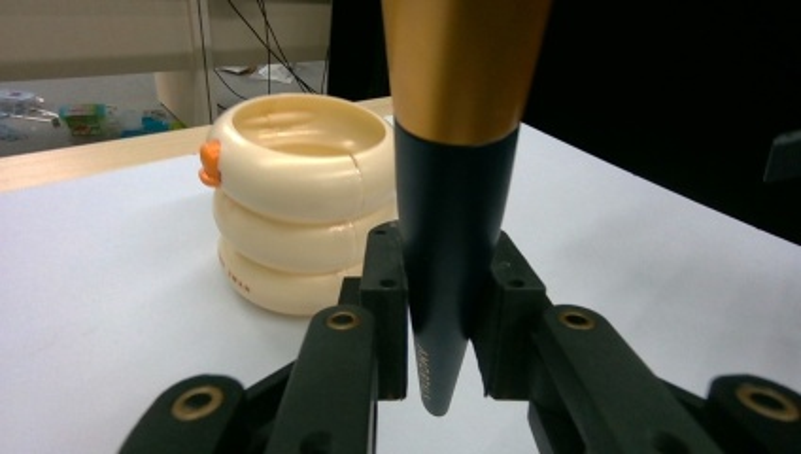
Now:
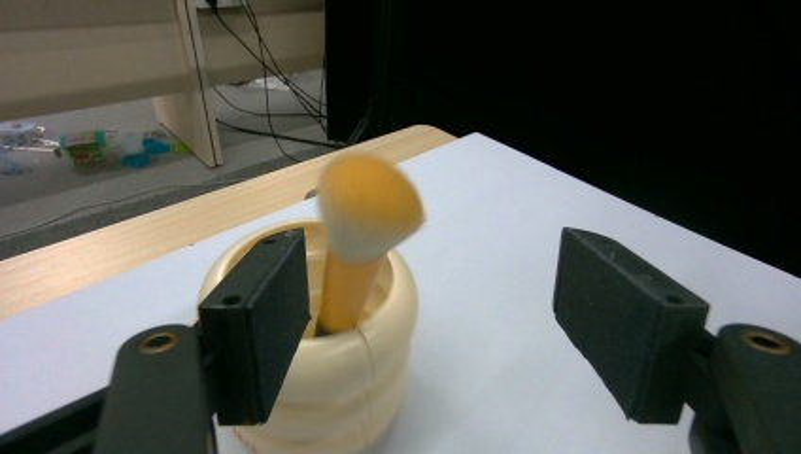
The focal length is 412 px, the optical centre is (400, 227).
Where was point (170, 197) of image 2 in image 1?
hidden
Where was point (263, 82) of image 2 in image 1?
[266, 73]
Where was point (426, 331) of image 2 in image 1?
hidden
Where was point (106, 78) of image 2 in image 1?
[112, 48]
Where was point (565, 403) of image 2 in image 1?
hidden
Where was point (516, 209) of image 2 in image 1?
hidden
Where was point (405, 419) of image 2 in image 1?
hidden
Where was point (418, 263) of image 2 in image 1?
hidden
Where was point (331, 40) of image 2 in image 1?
[337, 29]
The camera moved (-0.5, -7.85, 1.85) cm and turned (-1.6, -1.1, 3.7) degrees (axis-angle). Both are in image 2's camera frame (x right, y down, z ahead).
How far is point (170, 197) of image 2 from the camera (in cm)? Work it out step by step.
In image 1: hidden, so can't triangulate
Estimated depth ≈ 153.2 cm
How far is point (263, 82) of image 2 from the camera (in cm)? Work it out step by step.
In image 1: (266, 73)
Lens distortion: small
Corrected for the turn = (266, 73) rotated by (1.6, 1.1, -3.7) degrees = (263, 70)
Disparity in y = 70 - 82 = -12 px
Pixels from centre = 70 - 227 = -157 px
Depth = (focal length · move down - pixels from centre · move ahead) / disparity = (412 · (-7.85) - (-157) · 1.85) / (-12) = (-3234.2 - (-290.45)) / (-12) = -2943.75 / (-12) = 245.3 cm
